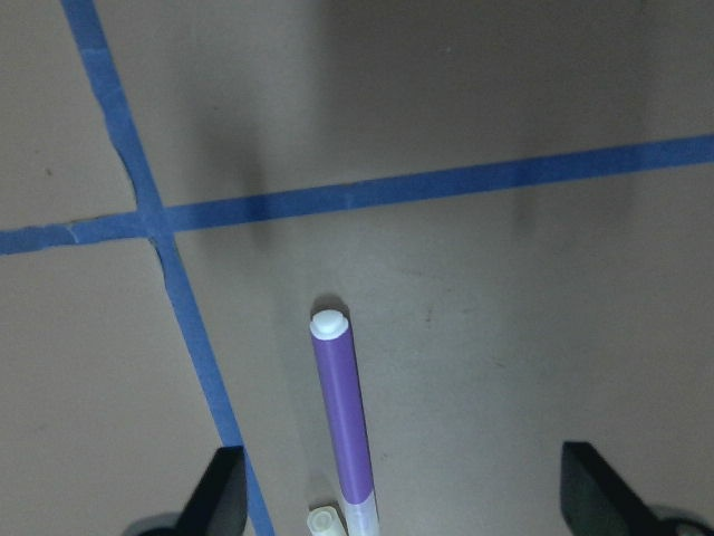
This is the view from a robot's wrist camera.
which is deeper the surface at column 76, row 130 or the surface at column 420, row 415
the surface at column 420, row 415
which is deeper the surface at column 445, row 519 or the surface at column 244, row 47
the surface at column 445, row 519
which is deeper the surface at column 510, row 305 or the surface at column 125, row 447
the surface at column 125, row 447
Where along the depth axis is the surface at column 28, row 423, counting from the camera?
about 0.237 metres
What's the spatial distance between the surface at column 28, row 423 and the surface at column 76, row 130?
about 0.145 metres
